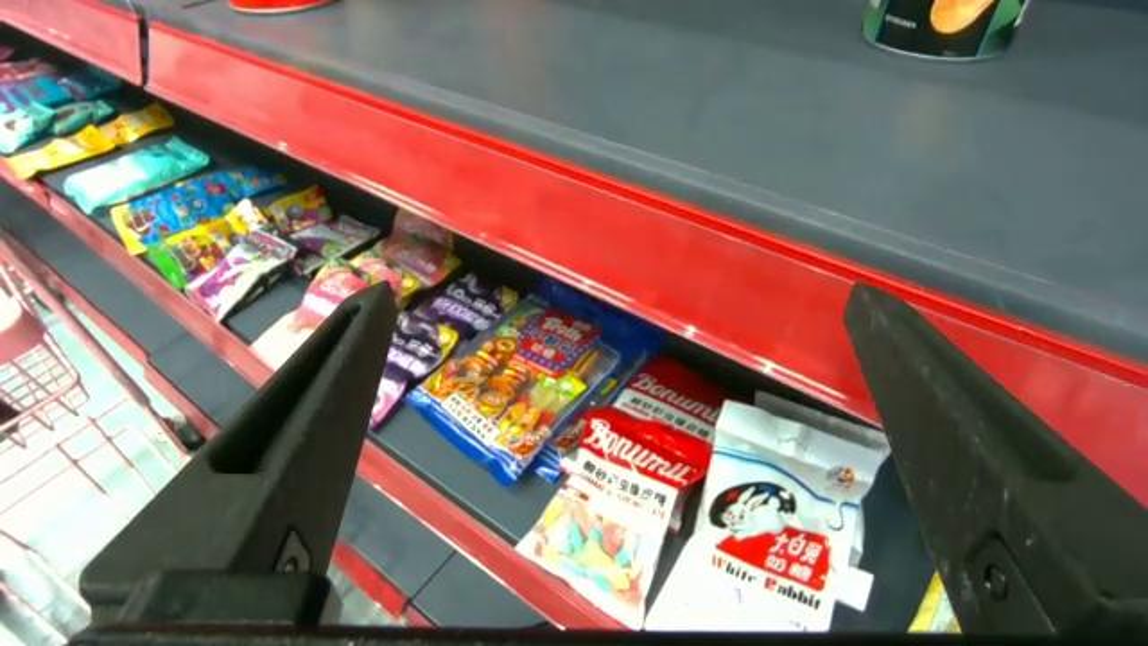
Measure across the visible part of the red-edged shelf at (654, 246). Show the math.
Physical size ~ 3.9 cm
Opposite edges: (632, 311), (671, 201)
Apparent size = sqrt((671 - 632)**2 + (311 - 201)**2) = 117 px
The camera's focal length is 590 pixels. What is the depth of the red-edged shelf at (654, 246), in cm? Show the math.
Distance from the camera = focal length * physical size / apparent size = 590 * 3.9 / 117 = 19.7 cm
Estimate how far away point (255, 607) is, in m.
0.062
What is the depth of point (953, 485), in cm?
8.9
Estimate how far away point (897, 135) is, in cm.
21.7
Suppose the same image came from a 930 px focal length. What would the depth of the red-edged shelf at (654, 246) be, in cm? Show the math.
Distance from the camera = focal length * physical size / apparent size = 930 * 3.9 / 117 = 31.0 cm
